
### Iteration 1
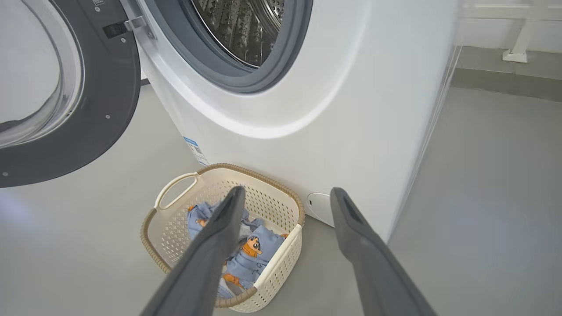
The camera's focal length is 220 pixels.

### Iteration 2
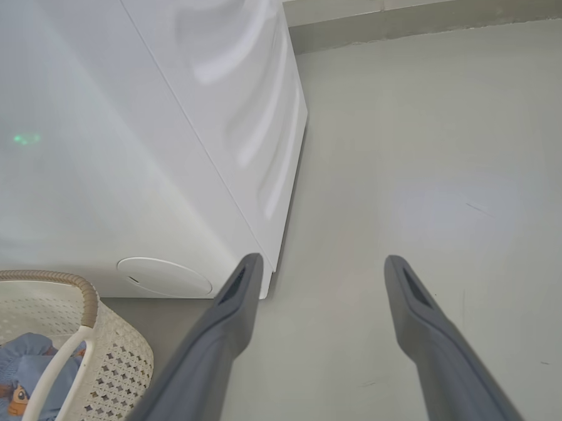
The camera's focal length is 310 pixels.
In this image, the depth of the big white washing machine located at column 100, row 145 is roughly 207 mm.
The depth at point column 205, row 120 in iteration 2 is 258 mm.
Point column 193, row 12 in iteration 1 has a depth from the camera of 375 mm.

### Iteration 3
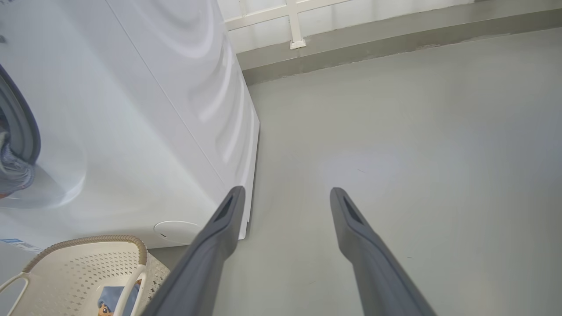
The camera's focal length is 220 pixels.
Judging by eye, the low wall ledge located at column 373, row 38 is 801 mm from the camera.
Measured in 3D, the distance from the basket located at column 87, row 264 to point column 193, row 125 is 393 mm.
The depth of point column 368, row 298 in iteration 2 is 346 mm.
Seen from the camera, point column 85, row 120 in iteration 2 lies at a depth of 193 mm.
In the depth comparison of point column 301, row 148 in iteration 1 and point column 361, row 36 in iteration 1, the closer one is point column 361, row 36 in iteration 1.
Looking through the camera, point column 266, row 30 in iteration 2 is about 398 mm away.
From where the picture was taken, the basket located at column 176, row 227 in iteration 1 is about 451 mm away.
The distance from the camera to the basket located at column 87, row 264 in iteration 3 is 421 mm.
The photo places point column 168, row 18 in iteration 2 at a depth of 218 mm.
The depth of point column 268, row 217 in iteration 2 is 380 mm.
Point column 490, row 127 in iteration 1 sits 568 mm from the camera.
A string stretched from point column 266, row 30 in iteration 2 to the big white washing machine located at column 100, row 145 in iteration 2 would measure 286 mm.
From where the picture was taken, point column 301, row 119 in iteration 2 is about 561 mm away.
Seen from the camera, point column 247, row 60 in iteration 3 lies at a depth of 926 mm.
